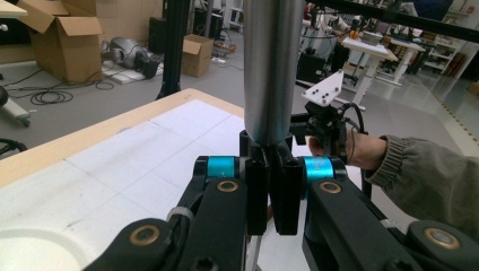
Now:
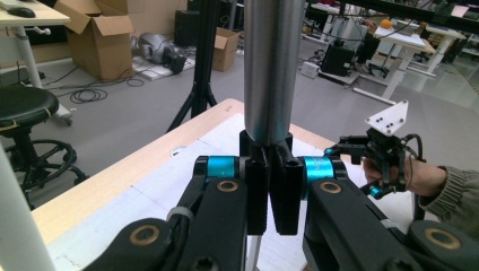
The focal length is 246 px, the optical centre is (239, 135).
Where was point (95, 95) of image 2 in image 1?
[59, 97]
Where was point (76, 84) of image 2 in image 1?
[38, 86]
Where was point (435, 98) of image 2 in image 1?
[401, 105]
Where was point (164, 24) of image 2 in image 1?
[138, 30]
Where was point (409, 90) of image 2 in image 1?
[378, 98]
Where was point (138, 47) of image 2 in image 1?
[108, 51]
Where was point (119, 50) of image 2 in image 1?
[87, 52]
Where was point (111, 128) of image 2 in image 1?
[74, 129]
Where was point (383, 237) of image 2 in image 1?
on the gripper
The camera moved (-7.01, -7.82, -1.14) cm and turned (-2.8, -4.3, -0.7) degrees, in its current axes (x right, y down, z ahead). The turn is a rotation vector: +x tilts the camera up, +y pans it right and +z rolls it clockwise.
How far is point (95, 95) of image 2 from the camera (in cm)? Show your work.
In image 1: (59, 97)
Lens distortion: small
With the camera's turn undone = (59, 97) rotated by (2.8, 4.3, 0.7) degrees = (85, 85)
Disparity in x = 85 - 95 = -10 px
Pixels from centre = 85 - 239 = -154 px
Depth = (focal length · move right - pixels from centre · move ahead) / disparity = (246 · (-7.01) - (-154) · (-1.14)) / (-10) = (-1724.46 - 175.56) / (-10) = -1900.02 / (-10) = 190.0 cm
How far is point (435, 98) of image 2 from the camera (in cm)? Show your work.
In image 1: (401, 105)
Lens distortion: small
With the camera's turn undone = (401, 105) rotated by (2.8, 4.3, 0.7) degrees = (431, 93)
Disparity in y = 93 - 98 = -5 px, too small to triangulate
Depth by eye ≈ 342.7 cm
